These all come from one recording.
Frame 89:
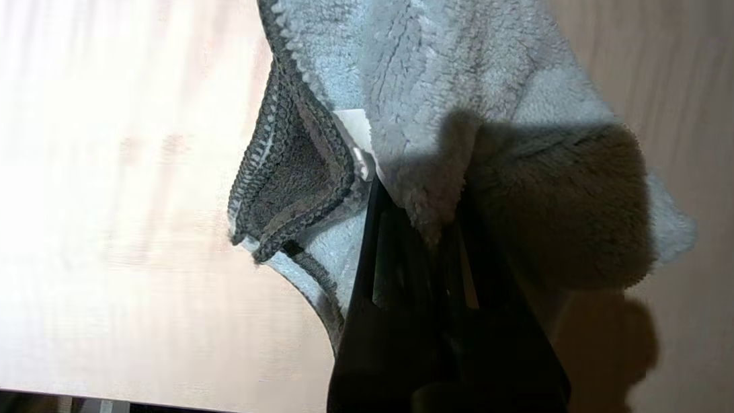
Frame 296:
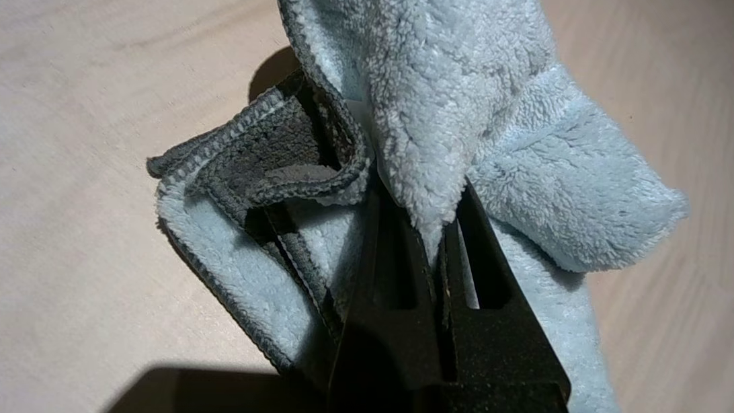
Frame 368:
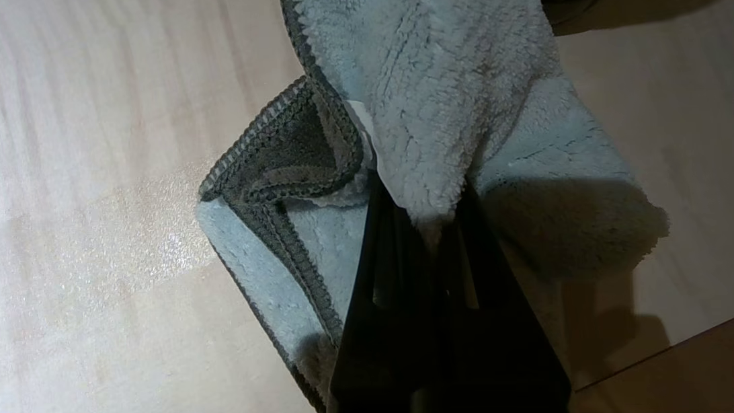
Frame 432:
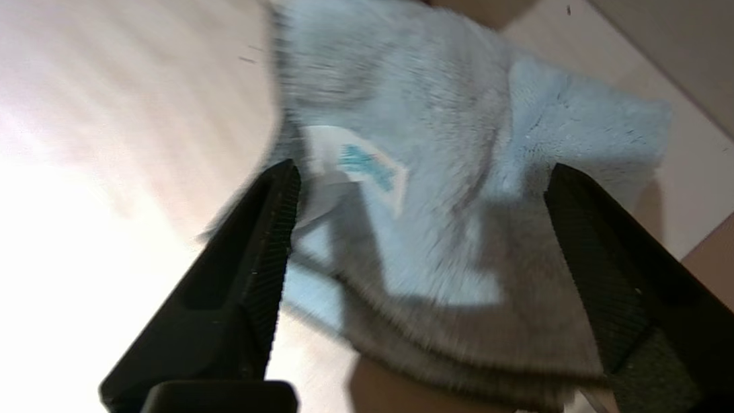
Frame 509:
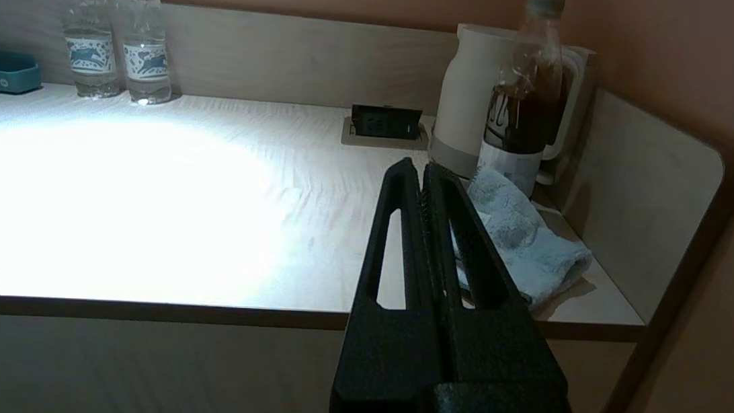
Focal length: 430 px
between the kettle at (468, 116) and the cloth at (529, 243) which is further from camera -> kettle
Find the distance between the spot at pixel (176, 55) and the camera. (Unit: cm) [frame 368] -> 18.7
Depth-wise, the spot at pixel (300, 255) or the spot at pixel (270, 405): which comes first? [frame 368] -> spot at pixel (300, 255)
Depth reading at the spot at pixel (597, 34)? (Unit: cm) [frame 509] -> 48.1
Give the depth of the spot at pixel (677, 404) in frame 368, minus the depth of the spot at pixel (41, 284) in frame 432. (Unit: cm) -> -3.6
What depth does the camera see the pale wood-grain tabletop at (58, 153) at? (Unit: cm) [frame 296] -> 12.7
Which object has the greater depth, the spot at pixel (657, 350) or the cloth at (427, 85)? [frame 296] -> spot at pixel (657, 350)
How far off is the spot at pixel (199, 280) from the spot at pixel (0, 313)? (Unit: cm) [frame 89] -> 10.4
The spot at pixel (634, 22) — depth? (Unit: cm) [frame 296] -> 23.2
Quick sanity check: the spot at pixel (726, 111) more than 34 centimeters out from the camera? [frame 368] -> No.
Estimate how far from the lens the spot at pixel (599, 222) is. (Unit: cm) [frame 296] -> 11.4
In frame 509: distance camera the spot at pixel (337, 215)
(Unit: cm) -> 47.3
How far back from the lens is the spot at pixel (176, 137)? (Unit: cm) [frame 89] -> 21.3
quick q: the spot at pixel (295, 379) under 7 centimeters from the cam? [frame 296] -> No.
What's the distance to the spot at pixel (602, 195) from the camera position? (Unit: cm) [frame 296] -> 11.5
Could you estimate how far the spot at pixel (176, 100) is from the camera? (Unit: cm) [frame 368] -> 18.4
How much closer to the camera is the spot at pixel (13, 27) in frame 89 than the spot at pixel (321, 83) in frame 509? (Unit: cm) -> 56.0
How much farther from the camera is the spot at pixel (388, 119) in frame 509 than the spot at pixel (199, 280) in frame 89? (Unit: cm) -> 47.3
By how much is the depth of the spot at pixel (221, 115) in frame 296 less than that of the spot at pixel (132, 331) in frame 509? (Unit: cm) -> 20.0
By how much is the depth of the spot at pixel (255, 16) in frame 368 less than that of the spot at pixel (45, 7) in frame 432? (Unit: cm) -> 3.5
